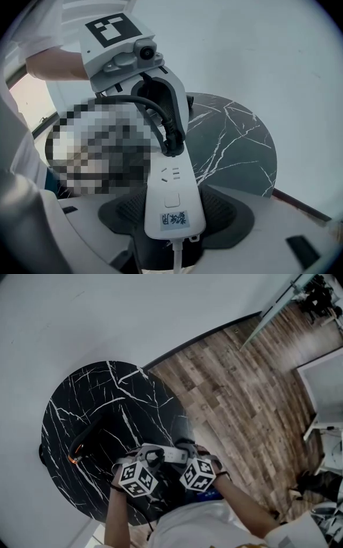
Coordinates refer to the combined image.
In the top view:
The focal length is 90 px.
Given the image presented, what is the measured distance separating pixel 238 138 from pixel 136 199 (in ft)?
0.720

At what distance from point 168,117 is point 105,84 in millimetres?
83

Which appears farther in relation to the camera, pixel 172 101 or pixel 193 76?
pixel 193 76

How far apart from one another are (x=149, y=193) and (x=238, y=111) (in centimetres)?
36.9

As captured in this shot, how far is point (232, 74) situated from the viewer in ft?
1.215

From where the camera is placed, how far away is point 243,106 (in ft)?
1.025

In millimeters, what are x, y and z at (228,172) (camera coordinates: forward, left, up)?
(118, -91, -55)

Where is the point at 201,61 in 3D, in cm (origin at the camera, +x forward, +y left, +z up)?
(43.4, -18.0, 47.4)

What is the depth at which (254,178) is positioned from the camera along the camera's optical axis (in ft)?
0.320

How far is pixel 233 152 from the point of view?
0.145 metres

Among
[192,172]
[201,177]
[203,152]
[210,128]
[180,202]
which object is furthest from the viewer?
[210,128]

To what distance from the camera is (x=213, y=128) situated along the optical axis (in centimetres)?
21.3

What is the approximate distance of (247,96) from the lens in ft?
1.215

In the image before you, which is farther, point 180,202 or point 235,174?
point 235,174

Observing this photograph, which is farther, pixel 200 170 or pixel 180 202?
pixel 200 170

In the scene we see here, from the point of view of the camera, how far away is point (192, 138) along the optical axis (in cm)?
19.1

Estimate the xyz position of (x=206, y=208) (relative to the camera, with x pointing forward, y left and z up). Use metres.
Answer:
(0.064, -0.032, -0.067)

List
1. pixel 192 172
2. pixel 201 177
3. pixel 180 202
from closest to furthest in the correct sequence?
pixel 180 202
pixel 192 172
pixel 201 177

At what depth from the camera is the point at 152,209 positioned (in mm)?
68

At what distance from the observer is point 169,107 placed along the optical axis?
118 mm

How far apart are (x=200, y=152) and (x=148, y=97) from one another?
0.134 metres

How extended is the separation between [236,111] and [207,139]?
0.211 m

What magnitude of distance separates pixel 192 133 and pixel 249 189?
0.520 feet
